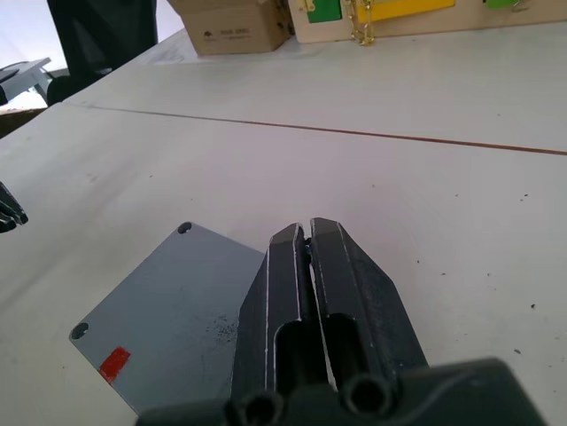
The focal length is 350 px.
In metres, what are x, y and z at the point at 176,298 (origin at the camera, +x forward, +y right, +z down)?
(0.124, -0.039, 0.031)

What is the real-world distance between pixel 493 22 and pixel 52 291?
0.461 meters

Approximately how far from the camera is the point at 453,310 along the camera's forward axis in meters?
0.161

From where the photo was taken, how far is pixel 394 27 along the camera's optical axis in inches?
15.61

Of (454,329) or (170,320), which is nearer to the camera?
(170,320)

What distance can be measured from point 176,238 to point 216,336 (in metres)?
0.063

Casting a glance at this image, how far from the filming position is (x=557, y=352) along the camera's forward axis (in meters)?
0.142

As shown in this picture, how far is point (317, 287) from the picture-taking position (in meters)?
0.070

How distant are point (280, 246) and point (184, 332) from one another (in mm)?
53

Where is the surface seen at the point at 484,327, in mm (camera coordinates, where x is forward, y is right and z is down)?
(153, 90, 52)

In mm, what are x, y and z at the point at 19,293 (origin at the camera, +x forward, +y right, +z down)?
(248, -193, 59)

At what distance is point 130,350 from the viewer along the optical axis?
0.114 m

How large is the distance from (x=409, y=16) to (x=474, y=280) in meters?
0.328

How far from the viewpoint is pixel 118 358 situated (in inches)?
4.55

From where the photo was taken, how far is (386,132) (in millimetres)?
272

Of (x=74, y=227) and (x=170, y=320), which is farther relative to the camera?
(x=74, y=227)

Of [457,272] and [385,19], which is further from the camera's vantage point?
[385,19]

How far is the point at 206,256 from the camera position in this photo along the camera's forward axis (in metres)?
0.140

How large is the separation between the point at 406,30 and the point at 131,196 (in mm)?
351

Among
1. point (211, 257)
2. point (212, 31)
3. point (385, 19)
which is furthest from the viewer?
point (212, 31)

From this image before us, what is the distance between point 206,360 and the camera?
4.29 inches

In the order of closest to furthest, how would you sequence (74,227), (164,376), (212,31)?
(164,376) → (74,227) → (212,31)

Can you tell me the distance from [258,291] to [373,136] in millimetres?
228
